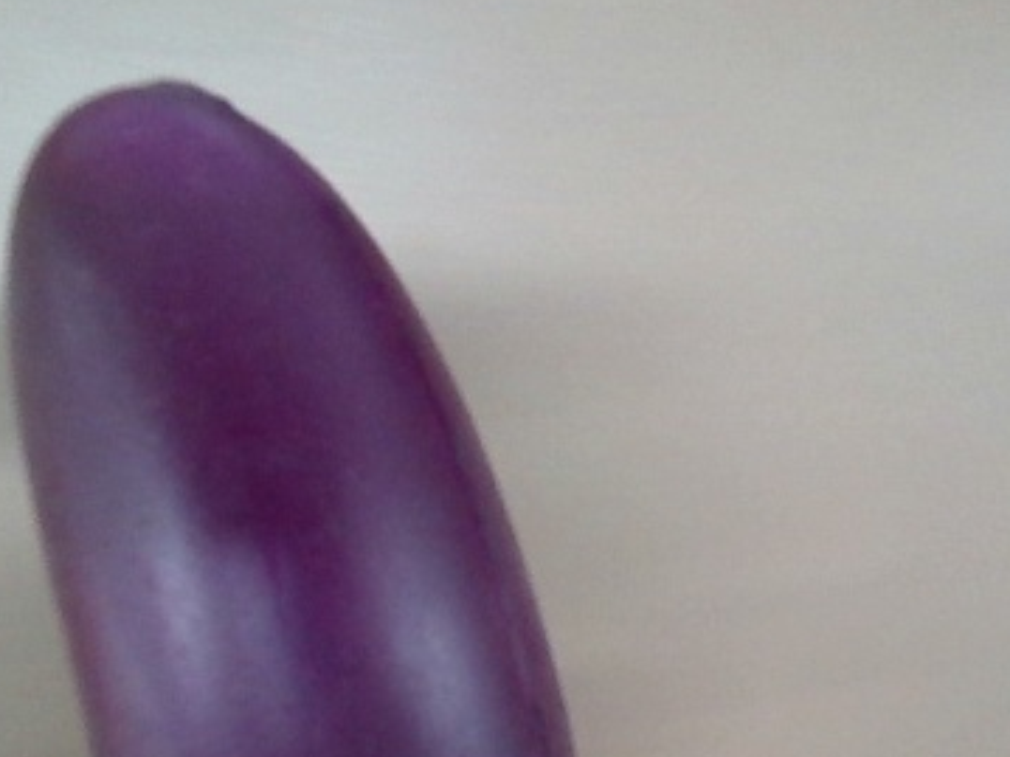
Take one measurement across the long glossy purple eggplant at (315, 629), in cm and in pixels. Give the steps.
True size ≈ 3.9 cm
Endpoints: (81, 681), (526, 583)
Size in pixels = √((526 - 81)² + (681 - 583)²) = 456 px
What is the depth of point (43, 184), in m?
0.096
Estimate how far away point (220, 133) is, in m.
0.098
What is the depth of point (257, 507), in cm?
8.5
